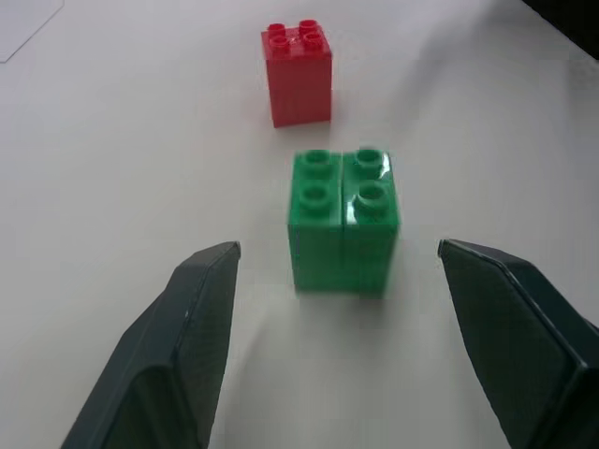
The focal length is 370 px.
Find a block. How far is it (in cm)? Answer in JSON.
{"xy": [314, 226], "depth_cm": 9.9}
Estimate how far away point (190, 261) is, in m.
0.082
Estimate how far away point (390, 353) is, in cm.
10.7
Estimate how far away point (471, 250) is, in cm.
8.7
